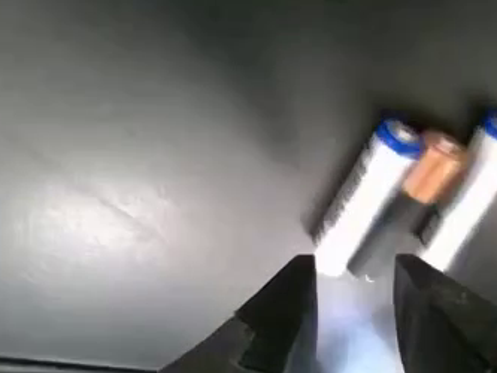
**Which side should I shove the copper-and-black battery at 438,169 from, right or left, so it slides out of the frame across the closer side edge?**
left

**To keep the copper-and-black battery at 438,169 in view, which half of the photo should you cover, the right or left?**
left

